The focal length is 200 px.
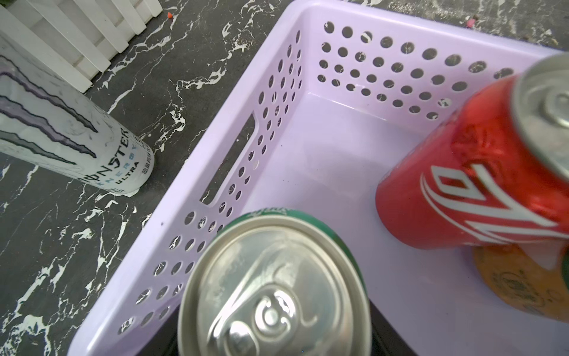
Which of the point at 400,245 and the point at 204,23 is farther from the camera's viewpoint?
the point at 204,23

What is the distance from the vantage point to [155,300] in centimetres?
12.1

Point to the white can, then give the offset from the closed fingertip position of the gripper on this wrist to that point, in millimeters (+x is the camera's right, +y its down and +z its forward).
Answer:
(62, 135), offset (-143, -79, 37)

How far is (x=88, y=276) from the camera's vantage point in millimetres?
188

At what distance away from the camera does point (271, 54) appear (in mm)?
140

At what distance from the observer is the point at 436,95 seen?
6.40 inches

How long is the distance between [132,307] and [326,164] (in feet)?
0.56

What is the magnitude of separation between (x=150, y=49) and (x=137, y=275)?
30.6cm

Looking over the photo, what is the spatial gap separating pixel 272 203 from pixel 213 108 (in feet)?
0.43

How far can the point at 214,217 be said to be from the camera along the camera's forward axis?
5.83 inches

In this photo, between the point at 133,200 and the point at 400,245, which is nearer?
the point at 400,245

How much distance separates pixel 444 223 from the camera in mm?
106

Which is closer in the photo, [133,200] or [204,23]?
[133,200]

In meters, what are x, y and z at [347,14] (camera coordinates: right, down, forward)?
(0.054, -0.115, 0.148)

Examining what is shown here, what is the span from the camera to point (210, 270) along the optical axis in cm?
6.5

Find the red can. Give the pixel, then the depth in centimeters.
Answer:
(480, 173), 7.8 centimeters

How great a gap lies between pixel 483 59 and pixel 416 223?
0.364 feet

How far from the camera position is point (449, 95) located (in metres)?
0.16

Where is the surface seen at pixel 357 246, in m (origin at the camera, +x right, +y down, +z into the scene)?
(0.069, 0.052, 0.168)
